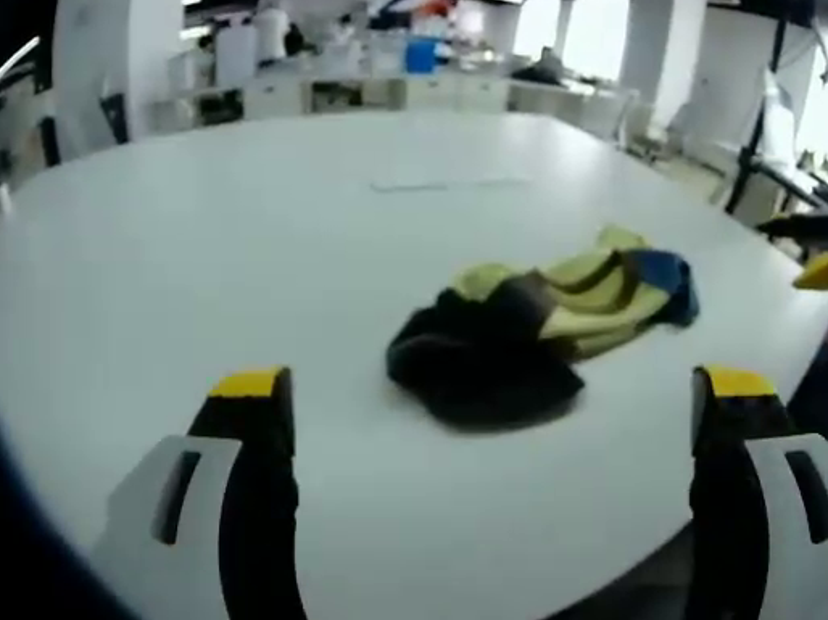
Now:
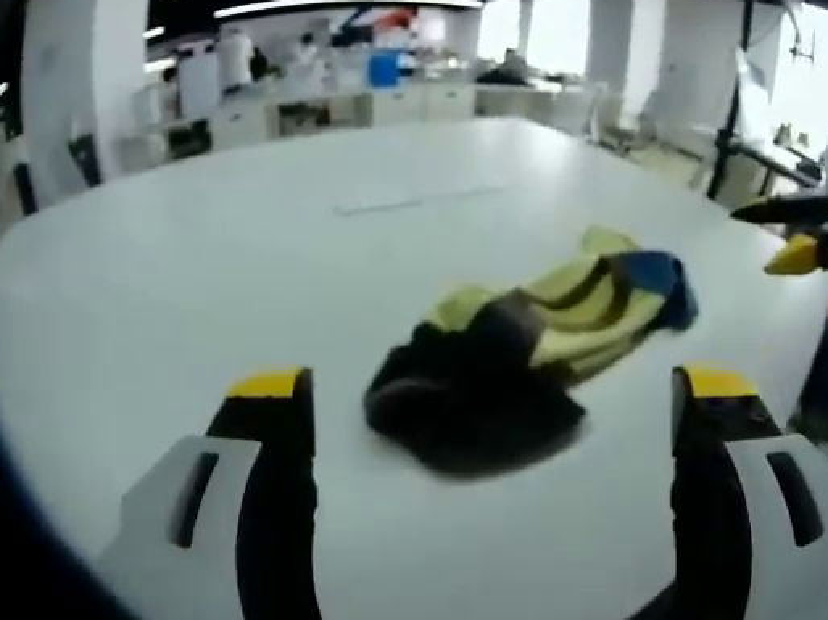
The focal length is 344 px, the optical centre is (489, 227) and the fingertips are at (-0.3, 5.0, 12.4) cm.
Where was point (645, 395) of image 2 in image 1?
[644, 379]
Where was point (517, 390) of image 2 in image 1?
[526, 361]
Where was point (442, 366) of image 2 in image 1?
[461, 329]
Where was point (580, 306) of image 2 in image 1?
[590, 292]
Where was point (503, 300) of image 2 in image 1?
[521, 278]
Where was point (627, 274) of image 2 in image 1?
[637, 269]
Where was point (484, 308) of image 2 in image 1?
[502, 283]
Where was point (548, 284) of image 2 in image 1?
[564, 270]
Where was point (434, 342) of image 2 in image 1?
[455, 307]
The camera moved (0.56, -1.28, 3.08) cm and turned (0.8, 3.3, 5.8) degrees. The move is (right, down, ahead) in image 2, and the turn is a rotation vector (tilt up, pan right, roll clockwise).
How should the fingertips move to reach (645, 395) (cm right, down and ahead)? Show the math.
Match in image 1: (644, 379)
Lens distortion: too large to triangulate
Estimated depth ≈ 24.3 cm
Right of the camera ≈ 13.1 cm
Down from the camera ≈ 14.1 cm
From the fingertips = (right, down, depth) − fingertips = (13.1, 14.1, 24.3) − (-0.3, 5.0, 12.4) = (13.4, 9.1, 11.9) cm
If I closed now, would that point be between the fingertips? no
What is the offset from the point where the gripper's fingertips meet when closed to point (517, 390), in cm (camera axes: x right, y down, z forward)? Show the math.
Match in image 1: (526, 361)
Lens distortion: too large to triangulate
Estimated depth ≈ 22.2 cm
Right of the camera ≈ 2.0 cm
Down from the camera ≈ 11.5 cm
From the fingertips = (right, down, depth) − fingertips = (2.0, 11.5, 22.2) − (-0.3, 5.0, 12.4) = (2.3, 6.5, 9.8) cm
If I closed now, would that point be between the fingertips? no
